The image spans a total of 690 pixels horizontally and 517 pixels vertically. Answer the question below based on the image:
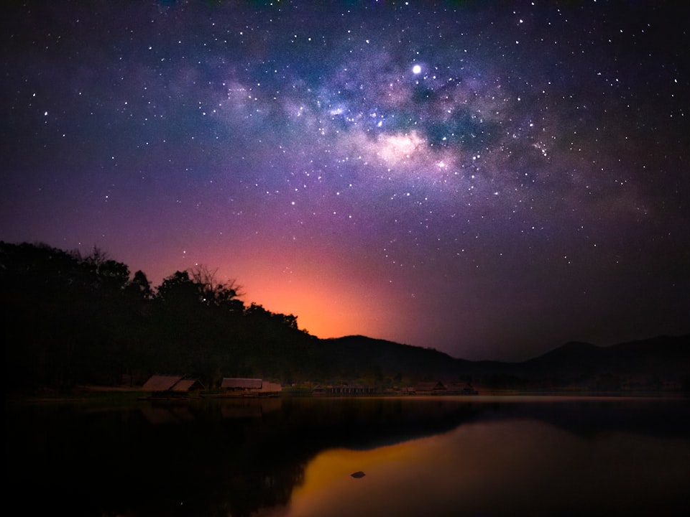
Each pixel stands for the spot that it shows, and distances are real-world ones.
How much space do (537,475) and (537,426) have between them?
19.2 metres

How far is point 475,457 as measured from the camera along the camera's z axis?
22397 mm

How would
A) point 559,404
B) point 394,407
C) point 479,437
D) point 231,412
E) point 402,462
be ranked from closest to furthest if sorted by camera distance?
point 402,462 < point 479,437 < point 231,412 < point 394,407 < point 559,404

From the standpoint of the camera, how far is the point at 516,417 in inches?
1737

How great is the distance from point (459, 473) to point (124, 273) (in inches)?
2659

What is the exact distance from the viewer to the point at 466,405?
216 feet

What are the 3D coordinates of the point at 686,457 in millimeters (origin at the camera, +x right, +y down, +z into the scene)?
(15171, 8838, 23403)

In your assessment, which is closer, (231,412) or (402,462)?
(402,462)

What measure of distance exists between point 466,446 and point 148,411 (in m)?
26.9

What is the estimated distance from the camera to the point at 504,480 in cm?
1793

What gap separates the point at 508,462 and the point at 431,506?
870 cm

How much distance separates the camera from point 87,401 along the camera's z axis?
1992 inches

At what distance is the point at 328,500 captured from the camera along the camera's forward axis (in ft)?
47.6

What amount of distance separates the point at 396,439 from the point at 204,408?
84.1 feet

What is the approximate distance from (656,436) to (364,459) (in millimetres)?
19738

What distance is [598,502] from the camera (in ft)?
48.9

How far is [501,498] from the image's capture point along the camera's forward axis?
602 inches

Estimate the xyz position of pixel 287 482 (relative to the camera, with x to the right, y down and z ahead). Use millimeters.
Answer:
(-1784, 6922, 16425)

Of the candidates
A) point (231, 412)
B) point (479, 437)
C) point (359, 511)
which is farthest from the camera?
point (231, 412)

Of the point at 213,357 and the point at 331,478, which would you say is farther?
the point at 213,357

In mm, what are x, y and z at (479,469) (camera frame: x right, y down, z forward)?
(5041, 7945, 19919)

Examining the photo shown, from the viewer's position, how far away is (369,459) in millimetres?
21422

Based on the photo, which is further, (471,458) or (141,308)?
(141,308)
